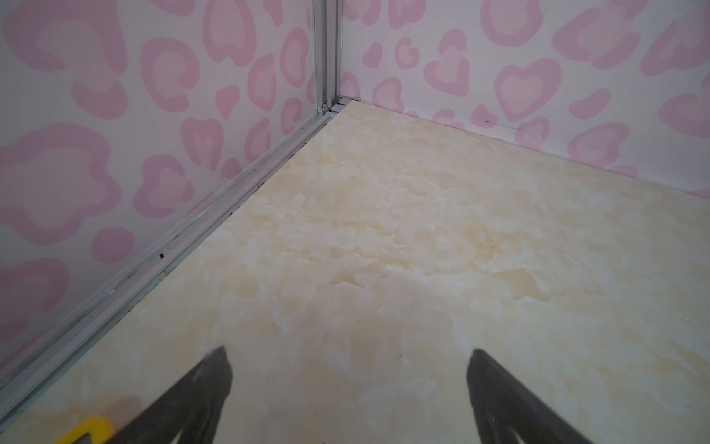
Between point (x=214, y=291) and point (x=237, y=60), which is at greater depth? Point (x=237, y=60)
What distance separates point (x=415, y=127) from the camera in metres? 0.369 meters
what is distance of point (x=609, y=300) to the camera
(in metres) 0.205 meters
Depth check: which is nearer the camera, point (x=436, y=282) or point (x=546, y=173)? Point (x=436, y=282)
